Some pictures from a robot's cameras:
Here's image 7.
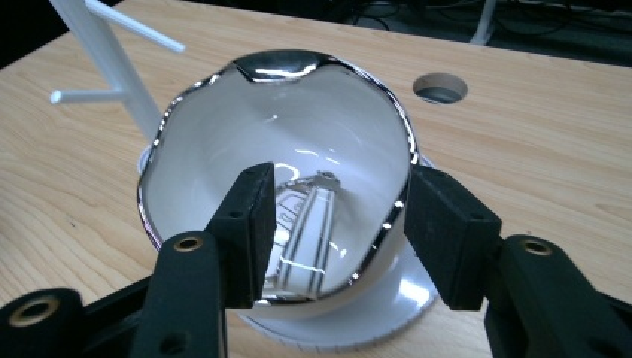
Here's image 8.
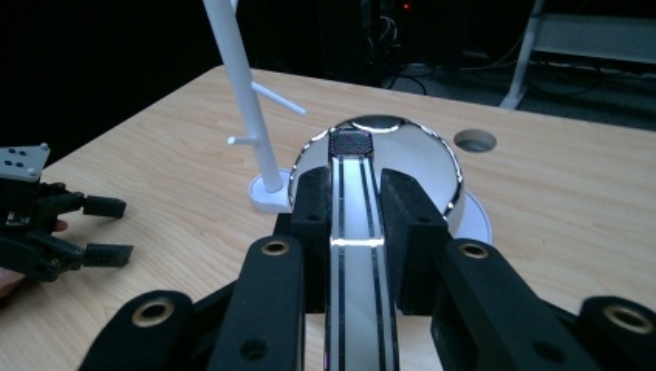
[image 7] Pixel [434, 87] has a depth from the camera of 0.325 metres.
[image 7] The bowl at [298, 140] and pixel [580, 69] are 0.284 metres apart.
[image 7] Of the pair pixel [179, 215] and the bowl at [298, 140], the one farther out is the bowl at [298, 140].
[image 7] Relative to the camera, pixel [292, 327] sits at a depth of 0.175 metres.
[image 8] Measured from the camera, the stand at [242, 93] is 0.297 metres away.
